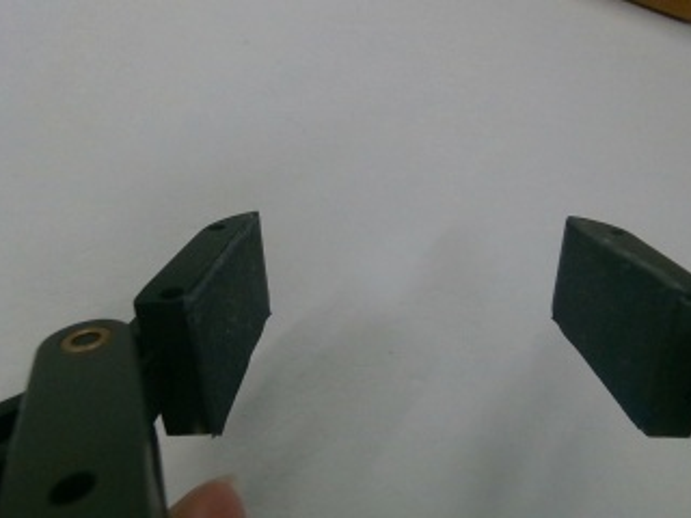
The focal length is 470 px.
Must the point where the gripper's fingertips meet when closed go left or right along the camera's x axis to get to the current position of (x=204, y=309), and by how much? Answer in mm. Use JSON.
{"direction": "left", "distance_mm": 35}

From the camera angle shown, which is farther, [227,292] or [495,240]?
[495,240]

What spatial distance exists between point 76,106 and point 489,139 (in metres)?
0.15

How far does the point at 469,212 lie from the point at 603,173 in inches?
2.21

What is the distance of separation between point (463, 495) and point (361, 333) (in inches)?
1.90

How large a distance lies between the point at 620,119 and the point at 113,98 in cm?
19.2

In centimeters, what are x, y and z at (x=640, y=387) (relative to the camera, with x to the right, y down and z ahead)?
(5.1, 2.2, 7.7)

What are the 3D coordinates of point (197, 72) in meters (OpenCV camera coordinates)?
(-0.056, -0.071, 0.181)

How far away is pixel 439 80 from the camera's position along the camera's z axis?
18.5 centimetres

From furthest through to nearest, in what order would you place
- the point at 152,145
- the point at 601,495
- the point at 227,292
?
the point at 152,145 > the point at 601,495 > the point at 227,292

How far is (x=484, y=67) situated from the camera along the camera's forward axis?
19.0 centimetres

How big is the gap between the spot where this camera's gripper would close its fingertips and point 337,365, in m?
0.04

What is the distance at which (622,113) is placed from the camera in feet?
0.59

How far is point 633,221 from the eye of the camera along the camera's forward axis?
15.4cm

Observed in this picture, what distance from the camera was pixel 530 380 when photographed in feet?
0.41

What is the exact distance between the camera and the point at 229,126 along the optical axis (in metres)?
0.17

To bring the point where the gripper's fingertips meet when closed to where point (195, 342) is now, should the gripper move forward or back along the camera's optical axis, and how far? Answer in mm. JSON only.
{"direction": "back", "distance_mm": 33}

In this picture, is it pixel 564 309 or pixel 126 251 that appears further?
pixel 126 251

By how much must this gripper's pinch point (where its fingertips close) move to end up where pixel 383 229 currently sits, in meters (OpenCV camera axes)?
(-0.001, -0.005, 0.042)

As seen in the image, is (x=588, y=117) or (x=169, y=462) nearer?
(x=169, y=462)

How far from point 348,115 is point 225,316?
0.365ft

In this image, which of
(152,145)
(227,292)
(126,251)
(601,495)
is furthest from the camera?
(152,145)

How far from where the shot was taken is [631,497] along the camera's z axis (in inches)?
4.40

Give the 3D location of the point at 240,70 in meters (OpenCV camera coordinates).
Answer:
(-0.040, -0.073, 0.183)

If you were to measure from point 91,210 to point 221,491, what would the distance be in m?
0.09

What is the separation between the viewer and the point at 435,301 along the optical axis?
5.41 inches

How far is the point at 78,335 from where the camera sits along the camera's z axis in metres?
0.07
